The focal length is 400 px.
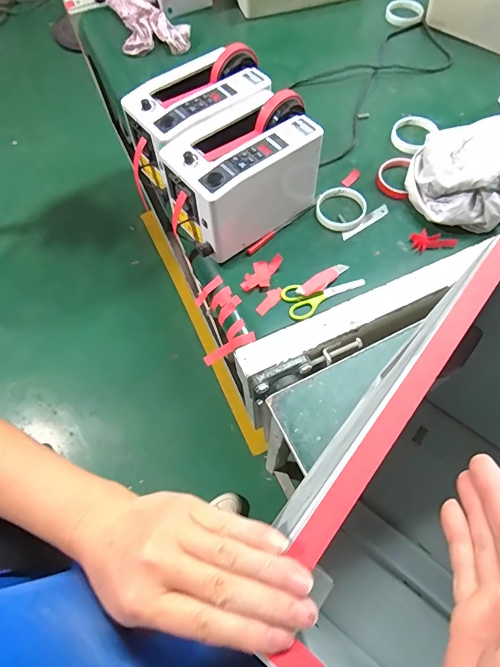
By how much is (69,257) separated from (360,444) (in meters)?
1.572

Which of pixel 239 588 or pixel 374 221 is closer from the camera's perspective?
pixel 239 588

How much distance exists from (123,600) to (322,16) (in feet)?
4.030

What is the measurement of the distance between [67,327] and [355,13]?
129.3 cm

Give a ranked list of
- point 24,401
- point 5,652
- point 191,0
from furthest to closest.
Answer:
point 24,401 > point 191,0 > point 5,652

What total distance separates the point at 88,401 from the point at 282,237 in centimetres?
106.1

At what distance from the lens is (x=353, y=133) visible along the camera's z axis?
2.541ft

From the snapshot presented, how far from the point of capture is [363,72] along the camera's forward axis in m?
0.841

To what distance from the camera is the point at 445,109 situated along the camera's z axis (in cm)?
81.4

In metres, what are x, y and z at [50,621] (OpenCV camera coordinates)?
(-0.095, 0.137, 0.190)

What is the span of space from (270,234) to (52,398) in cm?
110.5

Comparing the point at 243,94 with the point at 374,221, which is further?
the point at 374,221

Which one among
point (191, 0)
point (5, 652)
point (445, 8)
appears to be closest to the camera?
point (5, 652)

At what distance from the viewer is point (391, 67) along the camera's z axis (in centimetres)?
86.6

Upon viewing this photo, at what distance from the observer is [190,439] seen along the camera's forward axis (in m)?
1.416

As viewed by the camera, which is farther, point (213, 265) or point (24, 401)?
point (24, 401)

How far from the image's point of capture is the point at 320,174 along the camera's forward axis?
0.736 metres

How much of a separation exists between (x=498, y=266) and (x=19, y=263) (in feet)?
5.403

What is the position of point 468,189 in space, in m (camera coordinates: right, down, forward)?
(0.339, -0.224, 0.624)

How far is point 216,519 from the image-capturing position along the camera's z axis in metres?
0.221

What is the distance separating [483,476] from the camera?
0.226 meters

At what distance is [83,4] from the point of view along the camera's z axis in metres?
1.014

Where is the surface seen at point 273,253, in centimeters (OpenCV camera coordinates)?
(3.8, -13.1, 66.0)
